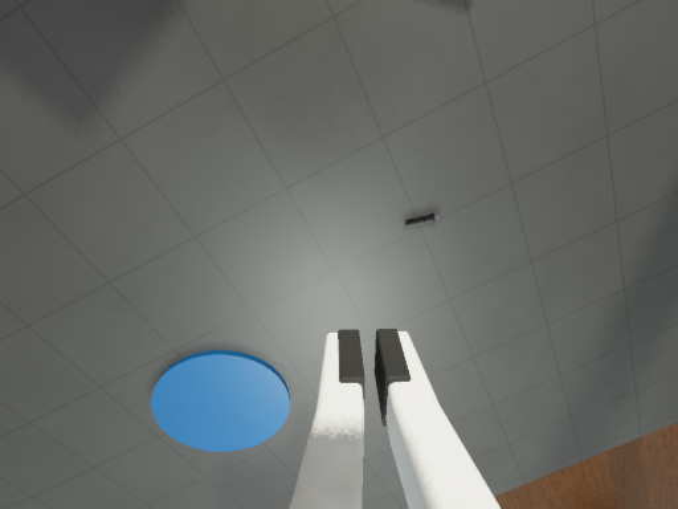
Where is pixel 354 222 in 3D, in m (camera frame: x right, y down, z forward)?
(0.008, -0.017, 0.178)

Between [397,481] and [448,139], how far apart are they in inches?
10.56

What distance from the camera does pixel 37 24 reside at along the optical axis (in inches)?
5.09

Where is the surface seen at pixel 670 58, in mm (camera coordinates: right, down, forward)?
(160, -94, 162)

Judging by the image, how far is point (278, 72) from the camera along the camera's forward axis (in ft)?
0.48

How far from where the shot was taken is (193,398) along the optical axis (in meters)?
0.21

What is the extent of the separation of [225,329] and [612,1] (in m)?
0.25

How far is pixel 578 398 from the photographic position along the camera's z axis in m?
0.26

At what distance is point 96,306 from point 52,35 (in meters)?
0.13

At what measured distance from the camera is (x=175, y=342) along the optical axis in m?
0.20

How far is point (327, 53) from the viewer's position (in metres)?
0.14

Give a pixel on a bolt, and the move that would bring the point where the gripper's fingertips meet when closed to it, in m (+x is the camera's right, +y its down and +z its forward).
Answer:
(432, 216), offset (0.041, -0.051, 0.072)

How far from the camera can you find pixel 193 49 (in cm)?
13.8

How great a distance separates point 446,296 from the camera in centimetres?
20.5

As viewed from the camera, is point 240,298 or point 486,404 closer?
point 240,298

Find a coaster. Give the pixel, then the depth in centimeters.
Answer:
(220, 400), 21.4 centimeters

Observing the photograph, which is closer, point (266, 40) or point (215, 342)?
point (266, 40)

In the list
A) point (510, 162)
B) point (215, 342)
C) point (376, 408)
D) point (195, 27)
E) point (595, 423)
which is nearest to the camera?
point (195, 27)

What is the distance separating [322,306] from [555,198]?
0.14 m
